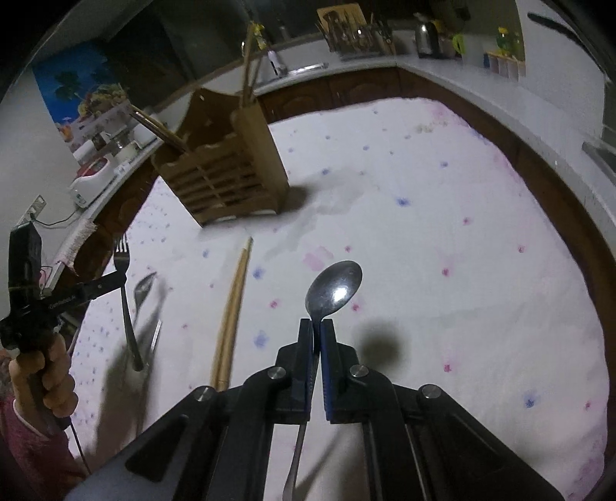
(1) how far away is the spoon near (334, 289) from the camera in this shot
Reply in plain English.
Solution: Along the camera's viewing axis, the spoon near (334, 289) is 4.8 inches out.
(2) Which is at a greater distance from the camera, the point at (248, 358) or the point at (478, 385)? Reply in plain English.
Solution: Of the point at (248, 358) and the point at (478, 385), the one farther from the camera is the point at (248, 358).
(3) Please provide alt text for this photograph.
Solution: A black gripper holds a metal spoon above a spotted white tablecloth in a kitchen, with chopsticks and a brown utensil holder nearby.
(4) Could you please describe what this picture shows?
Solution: The picture shows a wide-angle view of a kitchen table where a black gripper holds a metal spoon near a pair of chopsticks and a brown utensil holder, while a hand at the left grips another black device beside a fork.
(5) Checking: how far is the point at (313, 77) from my camera right now? Reply in plain English.
Solution: The estimated depth of the point at (313, 77) from the camera is 32.1 inches.
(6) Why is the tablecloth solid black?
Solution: The tablecloth is not black; it is white with small coloured spots.
